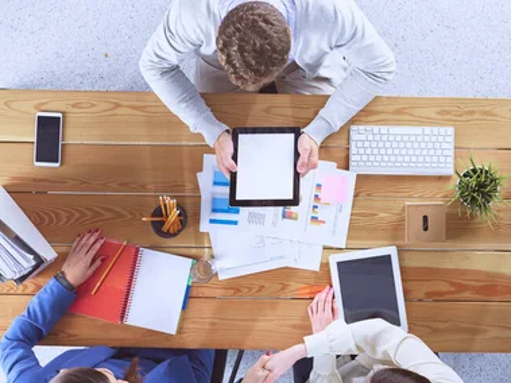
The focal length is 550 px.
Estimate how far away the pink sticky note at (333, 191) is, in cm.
163.3
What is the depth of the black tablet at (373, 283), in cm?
163.3
